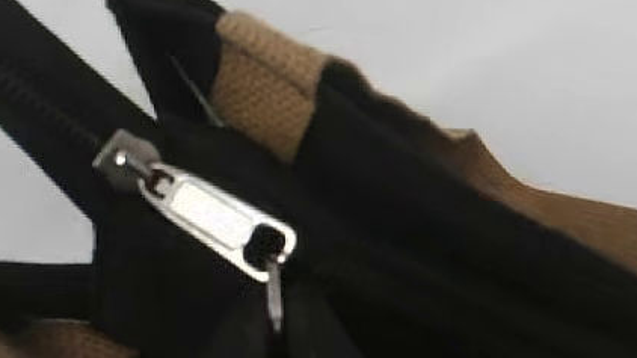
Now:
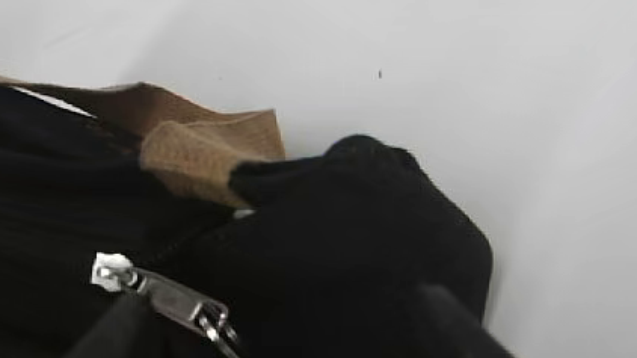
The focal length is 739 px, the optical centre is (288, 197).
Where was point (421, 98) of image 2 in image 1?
out of view
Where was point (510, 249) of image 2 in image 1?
out of view
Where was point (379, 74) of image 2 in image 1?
out of view
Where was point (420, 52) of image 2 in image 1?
out of view
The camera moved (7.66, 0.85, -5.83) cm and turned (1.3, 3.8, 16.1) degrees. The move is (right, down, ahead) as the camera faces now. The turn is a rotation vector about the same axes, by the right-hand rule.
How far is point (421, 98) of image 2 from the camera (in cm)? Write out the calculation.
Same point in image 1: out of view, so can't triangulate
Depth by eye ~ 36.4 cm
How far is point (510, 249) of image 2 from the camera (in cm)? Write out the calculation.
Same point in image 1: out of view, so can't triangulate
Depth by eye ~ 32.5 cm
